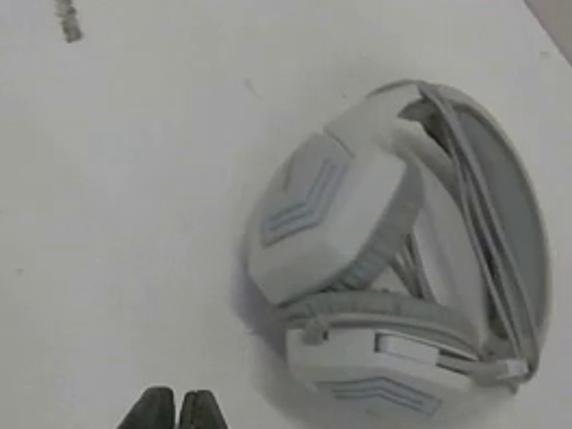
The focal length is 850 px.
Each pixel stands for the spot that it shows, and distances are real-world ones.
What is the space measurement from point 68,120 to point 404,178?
0.593 feet

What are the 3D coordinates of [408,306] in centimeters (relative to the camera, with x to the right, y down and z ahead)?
(5.9, 4.6, 42.0)

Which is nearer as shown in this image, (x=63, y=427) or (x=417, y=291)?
(x=63, y=427)

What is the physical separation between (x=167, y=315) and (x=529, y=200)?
0.810 feet

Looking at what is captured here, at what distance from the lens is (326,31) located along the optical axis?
0.564 metres

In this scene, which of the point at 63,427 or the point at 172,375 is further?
the point at 172,375

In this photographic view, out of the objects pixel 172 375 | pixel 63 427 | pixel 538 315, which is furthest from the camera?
pixel 538 315

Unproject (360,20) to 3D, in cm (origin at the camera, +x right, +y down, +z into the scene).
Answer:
(4.8, -12.6, 58.1)

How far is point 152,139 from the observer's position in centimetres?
48.1

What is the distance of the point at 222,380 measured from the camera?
46.4cm

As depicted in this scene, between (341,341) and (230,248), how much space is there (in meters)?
0.104

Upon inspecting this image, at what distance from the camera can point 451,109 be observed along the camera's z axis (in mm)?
505

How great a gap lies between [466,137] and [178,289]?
0.647ft

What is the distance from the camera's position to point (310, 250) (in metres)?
0.424

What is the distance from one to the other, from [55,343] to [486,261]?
260 mm

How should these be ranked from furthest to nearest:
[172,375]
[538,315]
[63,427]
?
[538,315] > [172,375] > [63,427]

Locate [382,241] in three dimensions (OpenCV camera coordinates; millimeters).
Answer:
(47, 14, 430)

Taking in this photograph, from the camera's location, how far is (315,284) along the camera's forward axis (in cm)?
42.8

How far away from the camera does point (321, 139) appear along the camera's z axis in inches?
18.51

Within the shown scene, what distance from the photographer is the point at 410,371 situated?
41.3 centimetres

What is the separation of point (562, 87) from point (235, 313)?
33.4 centimetres

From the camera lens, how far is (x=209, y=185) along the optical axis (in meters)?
0.491

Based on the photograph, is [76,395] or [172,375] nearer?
[76,395]
